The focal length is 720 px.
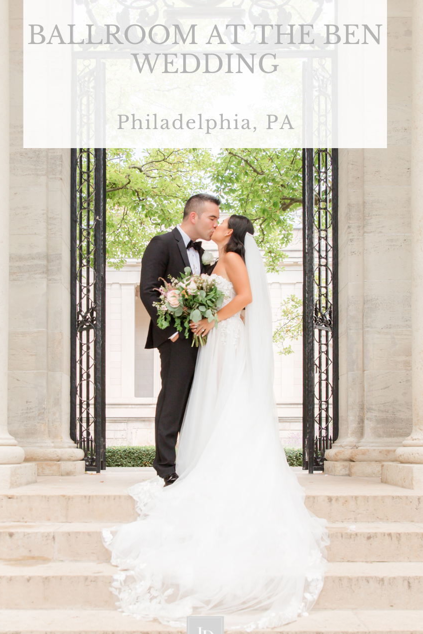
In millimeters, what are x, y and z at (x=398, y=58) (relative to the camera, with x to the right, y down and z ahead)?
(2468, -3405, 9482)

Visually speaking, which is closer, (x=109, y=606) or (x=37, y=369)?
(x=109, y=606)

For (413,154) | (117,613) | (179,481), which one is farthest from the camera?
(413,154)

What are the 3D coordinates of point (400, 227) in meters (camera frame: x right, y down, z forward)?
(2.45, -1.16, 9.32)

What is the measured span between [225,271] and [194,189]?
14.0 m

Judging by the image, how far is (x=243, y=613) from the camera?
4.64 m

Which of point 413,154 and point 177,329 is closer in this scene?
point 177,329

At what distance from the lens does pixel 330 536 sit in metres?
5.68

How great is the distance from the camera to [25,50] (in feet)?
31.4

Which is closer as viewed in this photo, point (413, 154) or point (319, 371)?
point (413, 154)

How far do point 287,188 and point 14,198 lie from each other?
882cm

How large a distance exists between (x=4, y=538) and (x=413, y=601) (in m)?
3.14

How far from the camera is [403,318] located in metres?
9.28

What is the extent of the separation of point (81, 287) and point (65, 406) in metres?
1.75

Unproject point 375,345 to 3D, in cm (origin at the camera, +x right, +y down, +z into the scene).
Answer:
(212, 37, 926)

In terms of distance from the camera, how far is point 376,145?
9.34 meters

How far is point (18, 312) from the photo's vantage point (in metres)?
9.37

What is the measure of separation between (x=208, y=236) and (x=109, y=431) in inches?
1065

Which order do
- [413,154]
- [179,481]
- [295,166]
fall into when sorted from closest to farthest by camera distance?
1. [179,481]
2. [413,154]
3. [295,166]

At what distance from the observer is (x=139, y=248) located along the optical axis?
68.1 ft

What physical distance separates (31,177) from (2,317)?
109 inches

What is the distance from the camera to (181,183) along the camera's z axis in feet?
64.0

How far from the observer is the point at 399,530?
19.0ft
